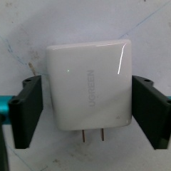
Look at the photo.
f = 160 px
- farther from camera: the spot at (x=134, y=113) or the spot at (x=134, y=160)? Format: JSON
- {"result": "spot at (x=134, y=160)"}
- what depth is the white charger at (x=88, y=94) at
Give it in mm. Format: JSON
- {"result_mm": 90}
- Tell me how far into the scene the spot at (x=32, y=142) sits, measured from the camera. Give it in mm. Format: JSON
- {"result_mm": 115}
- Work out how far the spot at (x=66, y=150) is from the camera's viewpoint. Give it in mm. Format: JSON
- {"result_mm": 118}
